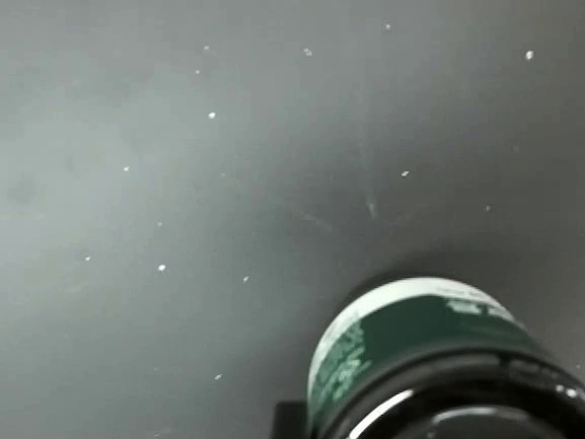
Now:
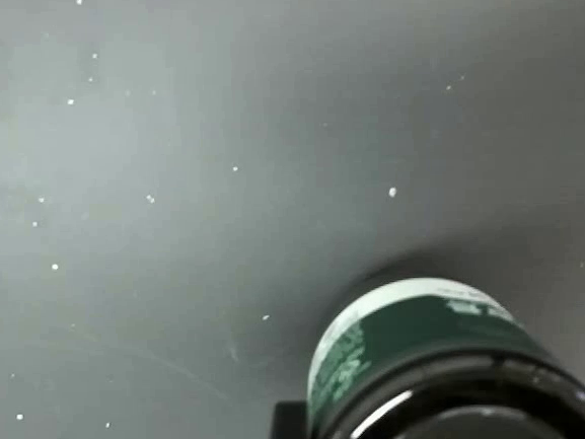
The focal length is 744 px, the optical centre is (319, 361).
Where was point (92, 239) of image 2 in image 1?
[249, 90]
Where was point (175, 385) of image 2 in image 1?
[314, 240]
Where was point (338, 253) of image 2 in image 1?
[475, 112]
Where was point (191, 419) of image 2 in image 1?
[326, 275]
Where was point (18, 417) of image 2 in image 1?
[161, 268]
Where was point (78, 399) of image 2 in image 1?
[220, 252]
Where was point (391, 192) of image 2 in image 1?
[527, 54]
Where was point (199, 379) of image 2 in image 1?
[337, 234]
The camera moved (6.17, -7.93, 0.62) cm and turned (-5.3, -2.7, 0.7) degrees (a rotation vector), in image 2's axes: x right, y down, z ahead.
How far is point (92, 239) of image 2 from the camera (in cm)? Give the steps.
Same point in image 1: (249, 90)
Lens distortion: small
With the camera's turn undone = (249, 90) rotated by (5.3, 2.7, -0.7) degrees = (278, 11)
Disparity in y = 11 - 239 = -228 px
Pixels from centre = 11 - 361 = -350 px
Depth = (focal length · move down - pixels from centre · move ahead) / disparity = (744 · (-7.93) - (-350) · 0.62) / (-228) = (-5899.92 - (-217)) / (-228) = -5682.92 / (-228) = 24.9 cm
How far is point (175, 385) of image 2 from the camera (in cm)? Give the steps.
Same point in image 1: (314, 240)
Lens distortion: small
With the camera's turn undone = (314, 240) rotated by (5.3, 2.7, -0.7) degrees = (347, 168)
Disparity in y = 168 - 385 = -217 px
Pixels from centre = 168 - 361 = -193 px
Depth = (focal length · move down - pixels from centre · move ahead) / disparity = (744 · (-7.93) - (-193) · 0.62) / (-217) = (-5899.92 - (-119.66)) / (-217) = -5780.26 / (-217) = 26.6 cm
